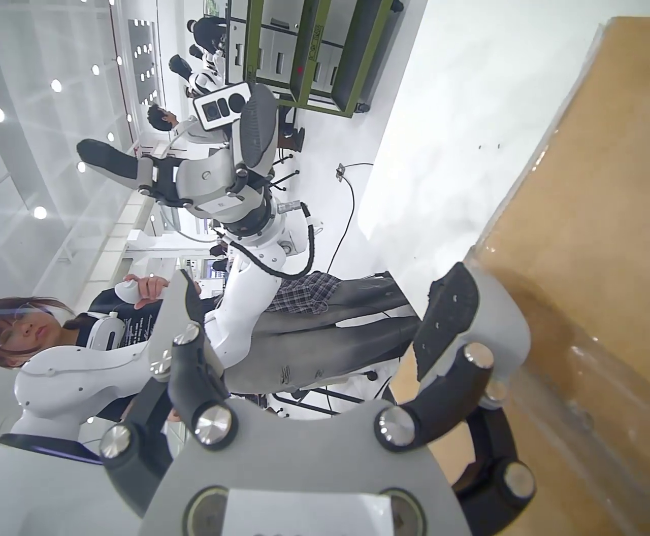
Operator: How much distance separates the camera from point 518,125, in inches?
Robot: Around 9.0 in.
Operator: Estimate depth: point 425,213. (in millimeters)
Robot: Around 357 mm.
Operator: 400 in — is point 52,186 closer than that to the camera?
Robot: Yes.
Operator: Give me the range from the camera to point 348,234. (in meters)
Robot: Around 1.864 m.
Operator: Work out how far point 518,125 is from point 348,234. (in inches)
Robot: Around 64.4 in.
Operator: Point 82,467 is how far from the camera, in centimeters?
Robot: Around 28.1 cm.
